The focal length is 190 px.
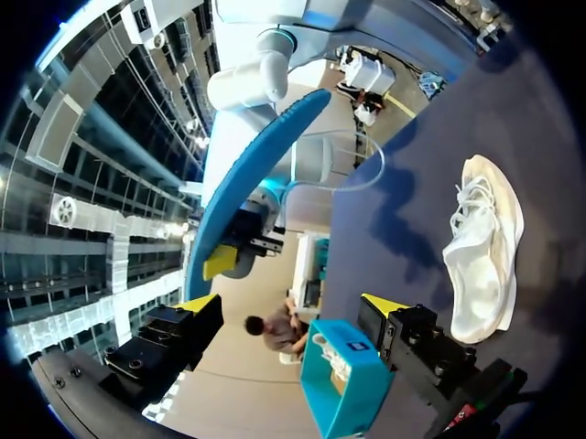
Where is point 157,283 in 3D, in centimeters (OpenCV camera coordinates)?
(-427.0, 187.5, 489.0)

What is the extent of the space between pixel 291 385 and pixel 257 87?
2708 mm

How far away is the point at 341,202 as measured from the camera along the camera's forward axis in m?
0.944

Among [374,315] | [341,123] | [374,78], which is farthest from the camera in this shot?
[341,123]

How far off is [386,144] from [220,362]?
2.665 meters

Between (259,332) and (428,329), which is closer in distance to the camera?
(428,329)

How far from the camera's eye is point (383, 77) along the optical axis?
1.531 meters

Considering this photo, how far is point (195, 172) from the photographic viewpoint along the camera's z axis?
20.300 ft

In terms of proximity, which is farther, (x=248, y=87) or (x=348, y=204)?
(x=348, y=204)

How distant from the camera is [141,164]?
3997mm

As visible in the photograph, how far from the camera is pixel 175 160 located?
17.751ft

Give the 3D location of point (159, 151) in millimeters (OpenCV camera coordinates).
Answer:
(-3941, -2191, 4537)

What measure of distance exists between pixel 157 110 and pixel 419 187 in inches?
247.28

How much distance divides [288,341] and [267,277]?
0.875 metres

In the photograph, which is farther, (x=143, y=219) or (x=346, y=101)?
(x=143, y=219)

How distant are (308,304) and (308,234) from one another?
0.692m

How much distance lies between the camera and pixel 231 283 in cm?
233.6

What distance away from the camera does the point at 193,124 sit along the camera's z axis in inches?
210.39

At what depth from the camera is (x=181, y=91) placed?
4.185m

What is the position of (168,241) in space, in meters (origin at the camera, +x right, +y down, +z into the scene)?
(-4.362, 0.626, 5.860)

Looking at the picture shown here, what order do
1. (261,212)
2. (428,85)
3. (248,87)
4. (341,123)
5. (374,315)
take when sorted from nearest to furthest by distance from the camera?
(374,315), (261,212), (248,87), (428,85), (341,123)

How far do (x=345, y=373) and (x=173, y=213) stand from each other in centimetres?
712.1

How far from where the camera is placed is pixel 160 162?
466.9cm
